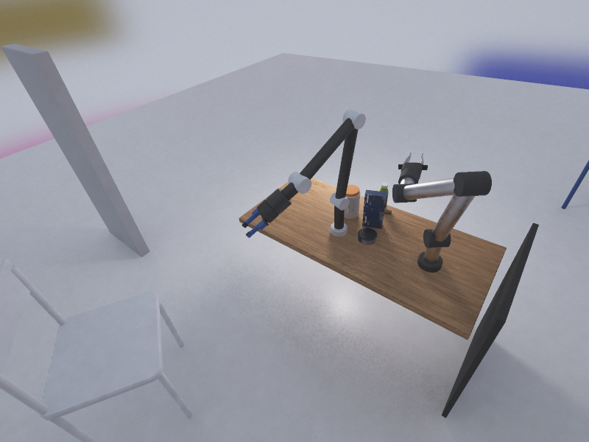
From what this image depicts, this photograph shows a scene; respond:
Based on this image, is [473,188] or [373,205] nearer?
[473,188]

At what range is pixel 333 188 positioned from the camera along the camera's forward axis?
1792mm

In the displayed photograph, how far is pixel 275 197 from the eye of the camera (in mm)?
1115

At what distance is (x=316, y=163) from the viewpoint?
3.715ft

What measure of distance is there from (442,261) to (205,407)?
4.187 feet

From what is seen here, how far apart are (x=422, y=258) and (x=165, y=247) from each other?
6.115ft

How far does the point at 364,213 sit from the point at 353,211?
0.245 ft

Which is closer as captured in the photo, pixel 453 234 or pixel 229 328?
pixel 453 234

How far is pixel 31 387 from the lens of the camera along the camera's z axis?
1.675 m

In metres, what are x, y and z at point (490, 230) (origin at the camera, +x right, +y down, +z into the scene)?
(1.407, 0.071, 2.312)

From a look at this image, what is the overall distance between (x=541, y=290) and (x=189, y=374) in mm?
2049

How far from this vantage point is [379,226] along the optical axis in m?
1.508

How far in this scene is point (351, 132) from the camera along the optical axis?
121.2 centimetres

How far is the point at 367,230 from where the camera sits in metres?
1.460

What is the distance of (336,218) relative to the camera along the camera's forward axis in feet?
4.737

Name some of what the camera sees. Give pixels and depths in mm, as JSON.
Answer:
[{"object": "can", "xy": [367, 236], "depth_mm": 1434}, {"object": "jar", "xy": [354, 202], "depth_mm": 1516}, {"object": "box", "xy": [374, 208], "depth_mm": 1453}]

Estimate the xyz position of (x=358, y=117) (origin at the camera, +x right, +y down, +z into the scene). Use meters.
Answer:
(0.234, -0.375, 1.170)

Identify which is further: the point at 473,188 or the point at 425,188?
the point at 425,188
